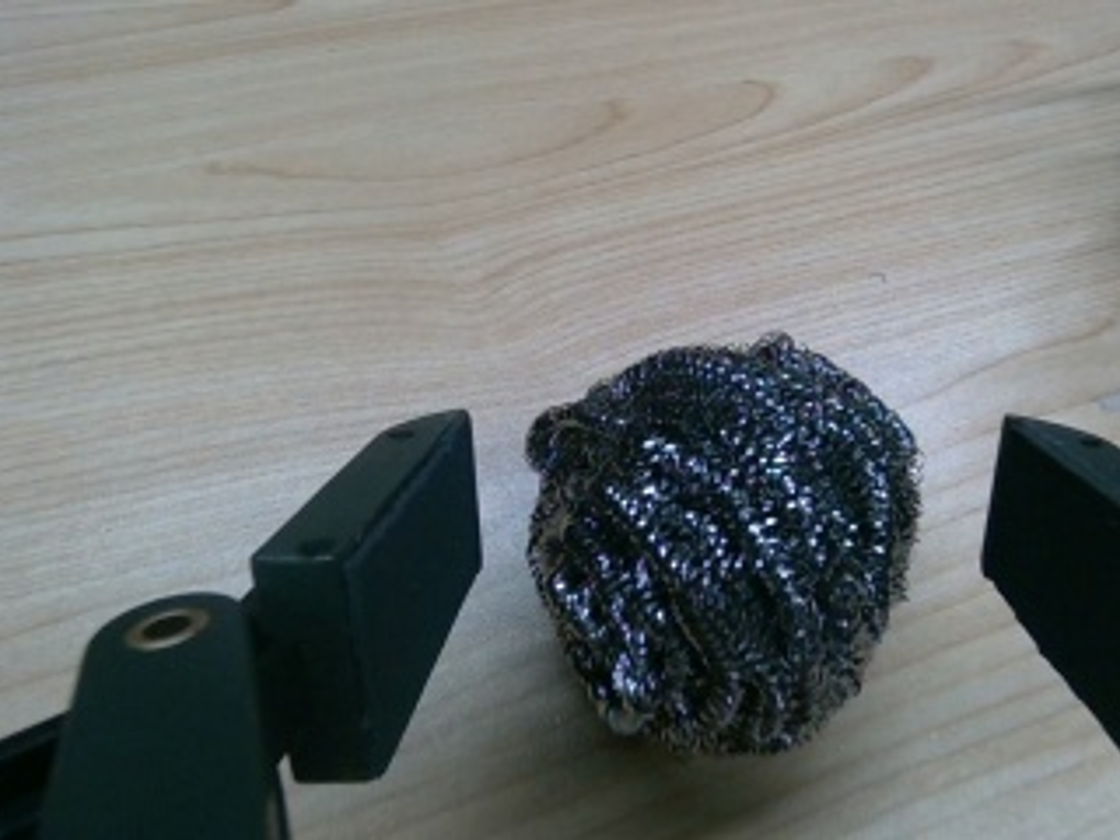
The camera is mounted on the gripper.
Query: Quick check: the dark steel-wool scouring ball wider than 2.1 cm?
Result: yes
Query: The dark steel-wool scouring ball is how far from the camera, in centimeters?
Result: 8.9
